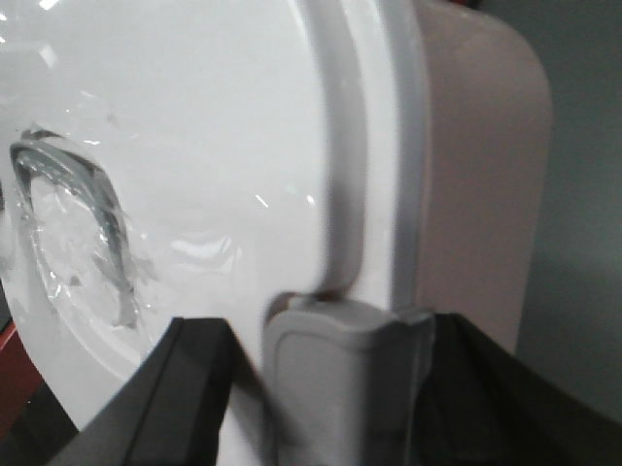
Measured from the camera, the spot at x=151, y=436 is 2.8 in away.
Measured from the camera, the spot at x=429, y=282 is 3.8 in away.
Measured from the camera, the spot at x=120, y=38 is 4.6 in away.
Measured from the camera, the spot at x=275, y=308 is 3.9 in away.
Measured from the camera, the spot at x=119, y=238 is 5.9 in away.
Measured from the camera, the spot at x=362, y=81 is 3.3 in away.
